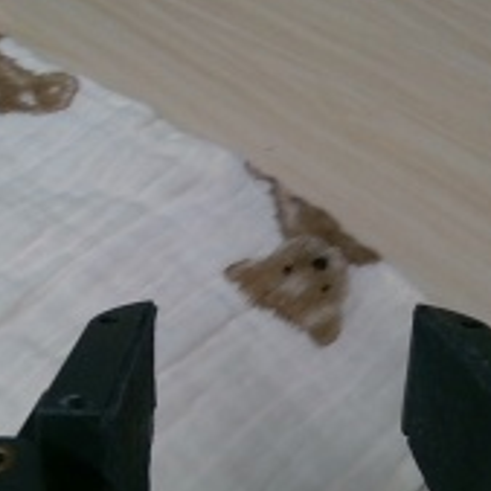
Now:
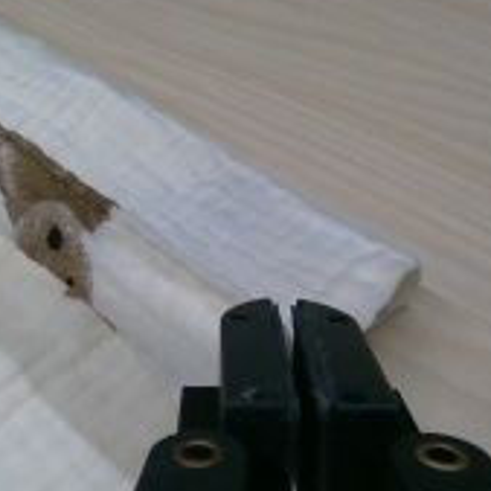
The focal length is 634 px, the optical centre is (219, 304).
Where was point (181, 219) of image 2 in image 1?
out of view
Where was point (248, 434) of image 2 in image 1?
on the gripper
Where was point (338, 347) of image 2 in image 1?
on the gripper
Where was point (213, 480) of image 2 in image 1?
on the gripper
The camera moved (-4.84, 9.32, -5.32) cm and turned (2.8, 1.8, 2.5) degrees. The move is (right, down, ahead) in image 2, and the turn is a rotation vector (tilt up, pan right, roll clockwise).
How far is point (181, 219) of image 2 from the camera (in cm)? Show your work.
Match in image 1: out of view, so can't triangulate
Estimated depth ≈ 19.3 cm
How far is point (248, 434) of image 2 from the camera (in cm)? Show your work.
Match in image 1: it moves with the camera, so can't triangulate
Estimated depth ≈ 7.5 cm
